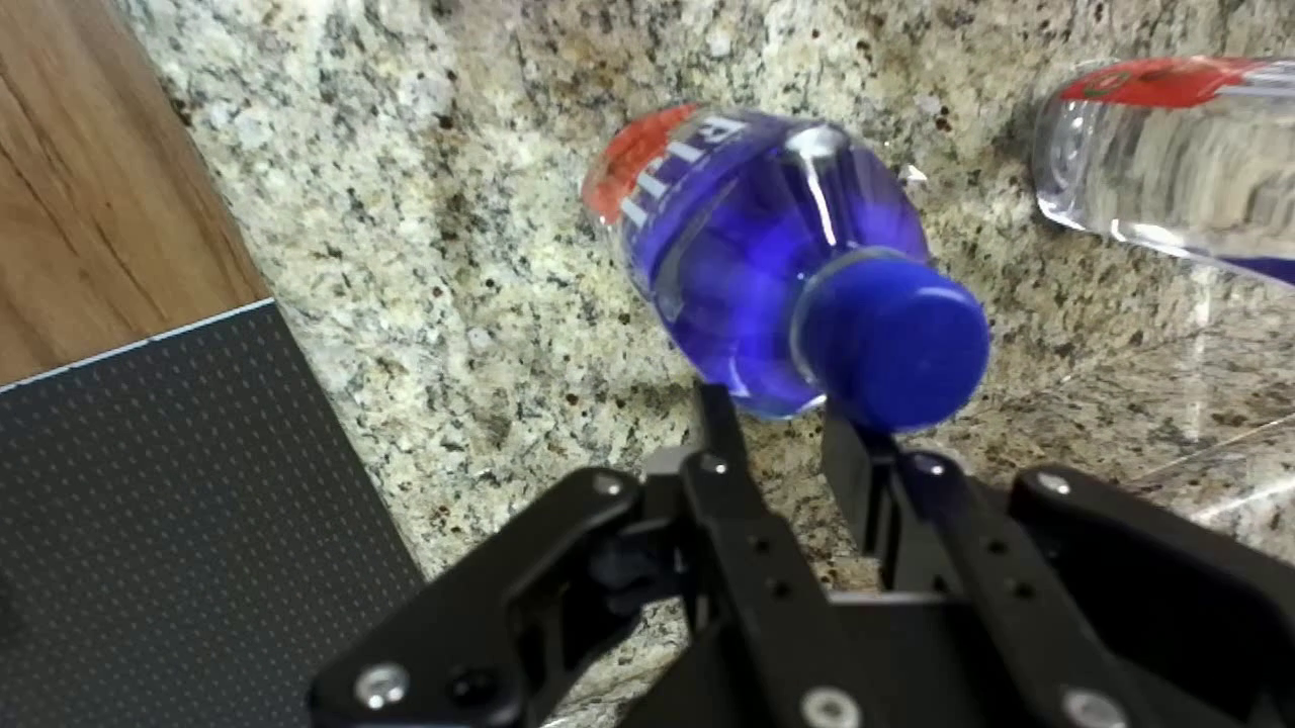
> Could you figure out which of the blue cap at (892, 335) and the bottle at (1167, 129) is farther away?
the bottle
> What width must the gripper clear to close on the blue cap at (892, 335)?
about 3.0 cm
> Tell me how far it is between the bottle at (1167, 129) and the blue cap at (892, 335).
about 20.0 cm
